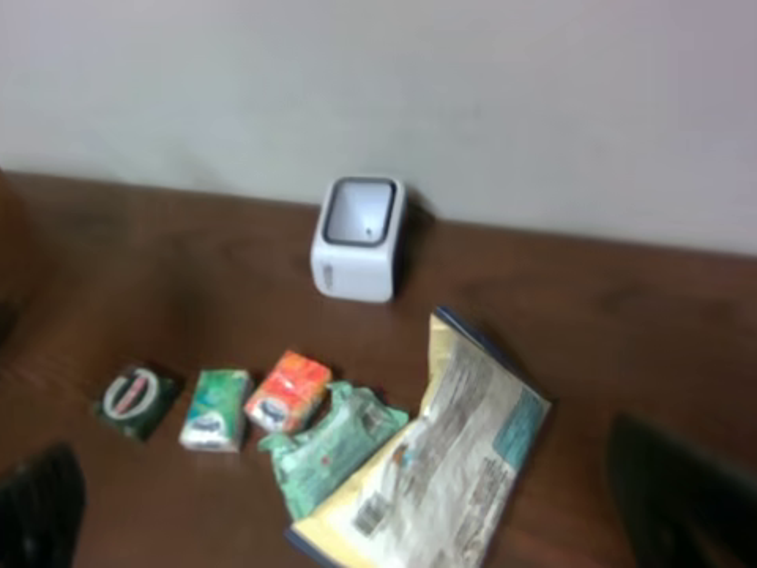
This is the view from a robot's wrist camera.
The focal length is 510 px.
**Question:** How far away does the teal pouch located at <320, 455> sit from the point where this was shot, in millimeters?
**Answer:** 410

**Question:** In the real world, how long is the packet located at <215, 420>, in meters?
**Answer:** 0.076

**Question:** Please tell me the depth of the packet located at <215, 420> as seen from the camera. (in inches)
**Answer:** 18.2

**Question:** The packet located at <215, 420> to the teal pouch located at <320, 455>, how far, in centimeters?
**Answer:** 11.0

